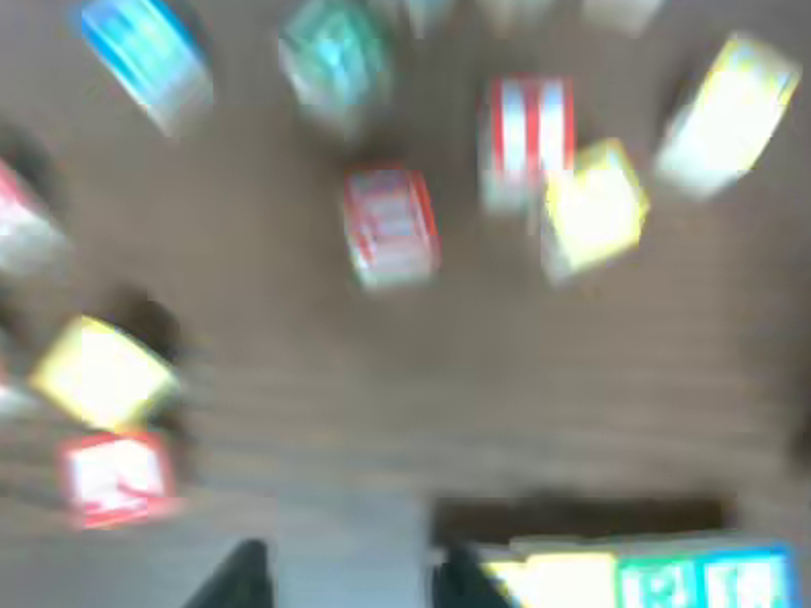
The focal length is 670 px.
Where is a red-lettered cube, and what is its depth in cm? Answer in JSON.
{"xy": [113, 463], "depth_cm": 23.0}
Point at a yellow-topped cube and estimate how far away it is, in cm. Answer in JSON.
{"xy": [105, 379], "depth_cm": 23.4}
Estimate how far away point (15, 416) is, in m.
0.262
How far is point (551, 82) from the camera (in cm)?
27.9
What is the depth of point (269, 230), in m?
0.271
